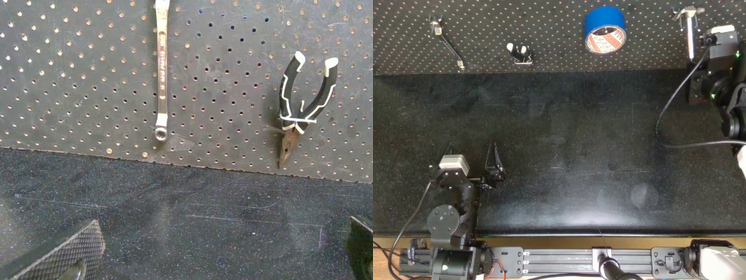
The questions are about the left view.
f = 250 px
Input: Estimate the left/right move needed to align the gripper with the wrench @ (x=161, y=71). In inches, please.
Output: About 3.4 inches to the left, I think.
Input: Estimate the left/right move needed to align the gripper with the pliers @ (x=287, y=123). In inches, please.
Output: About 2.9 inches to the right, I think.
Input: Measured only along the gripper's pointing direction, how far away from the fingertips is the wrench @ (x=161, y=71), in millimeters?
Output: The wrench @ (x=161, y=71): 244 millimeters.
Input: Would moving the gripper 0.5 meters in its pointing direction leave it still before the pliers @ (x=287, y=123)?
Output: no
